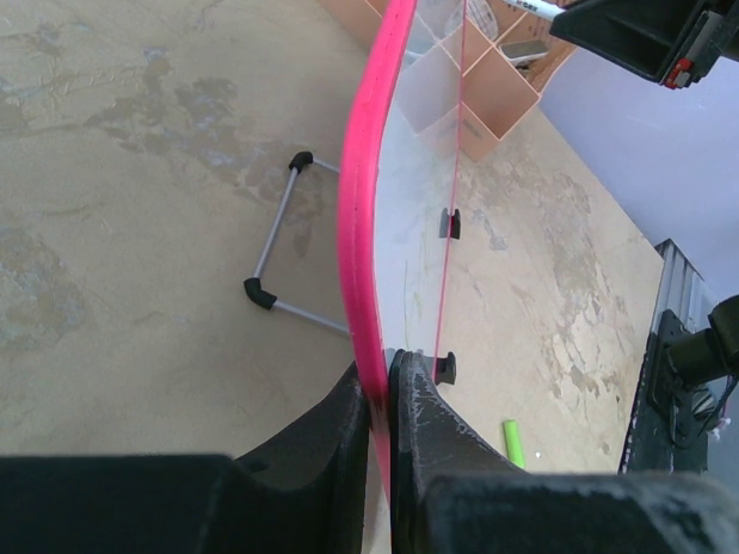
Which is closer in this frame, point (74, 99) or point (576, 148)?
point (74, 99)

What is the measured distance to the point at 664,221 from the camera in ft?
2.753

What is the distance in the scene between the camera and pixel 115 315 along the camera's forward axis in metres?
0.310

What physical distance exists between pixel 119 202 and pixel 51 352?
10.7cm

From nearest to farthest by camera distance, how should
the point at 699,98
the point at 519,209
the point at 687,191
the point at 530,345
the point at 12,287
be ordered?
the point at 12,287
the point at 530,345
the point at 519,209
the point at 699,98
the point at 687,191

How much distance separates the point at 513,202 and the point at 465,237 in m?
0.130

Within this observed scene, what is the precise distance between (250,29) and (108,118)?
192 mm

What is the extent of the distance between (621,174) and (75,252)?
812mm

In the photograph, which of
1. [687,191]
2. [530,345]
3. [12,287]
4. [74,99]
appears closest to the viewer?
[12,287]

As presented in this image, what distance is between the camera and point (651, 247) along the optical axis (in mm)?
811

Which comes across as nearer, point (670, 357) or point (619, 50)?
point (619, 50)

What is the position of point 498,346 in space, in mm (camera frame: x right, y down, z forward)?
(124, 67, 484)

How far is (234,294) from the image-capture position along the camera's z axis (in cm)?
35.9

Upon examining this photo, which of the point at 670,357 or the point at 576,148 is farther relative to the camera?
the point at 576,148

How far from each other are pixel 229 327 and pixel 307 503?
1.018 ft

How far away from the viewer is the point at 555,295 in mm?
582

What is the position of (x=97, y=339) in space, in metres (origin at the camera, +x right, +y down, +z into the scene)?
(-0.151, 0.035, 0.300)

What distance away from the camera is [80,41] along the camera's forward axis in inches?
15.22

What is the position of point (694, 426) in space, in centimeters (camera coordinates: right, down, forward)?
(40.2, 18.6, 59.4)

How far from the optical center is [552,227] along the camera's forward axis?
0.652m

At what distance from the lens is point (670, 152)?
78.0 centimetres

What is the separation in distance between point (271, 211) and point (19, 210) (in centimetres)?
15.8

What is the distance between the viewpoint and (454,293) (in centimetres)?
48.4
